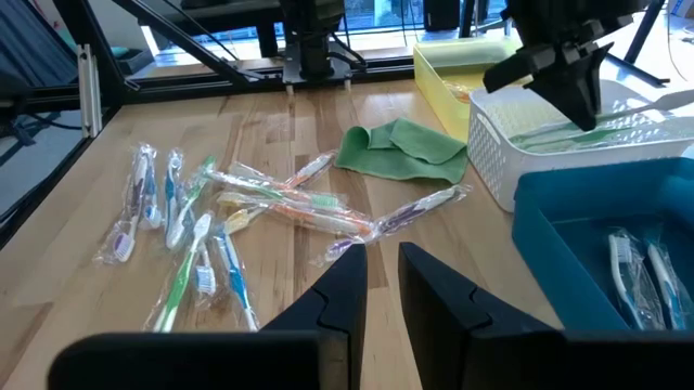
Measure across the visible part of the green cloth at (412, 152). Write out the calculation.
True size ≈ 16.6 cm
Endpoints: (344, 137), (467, 164)
Size in pixels = √((467 - 344)² + (164 - 137)²) = 126 px
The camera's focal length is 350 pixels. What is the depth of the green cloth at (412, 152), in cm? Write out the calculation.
Distance from the camera = focal length · true size / size in pixels = 350 · 16.6 / 126 = 46.1 cm
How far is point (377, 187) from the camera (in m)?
0.43
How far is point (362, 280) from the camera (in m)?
0.08
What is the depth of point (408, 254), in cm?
9.5
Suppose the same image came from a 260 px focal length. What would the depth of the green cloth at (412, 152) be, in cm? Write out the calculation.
Distance from the camera = focal length · true size / size in pixels = 260 · 16.6 / 126 = 34.3 cm
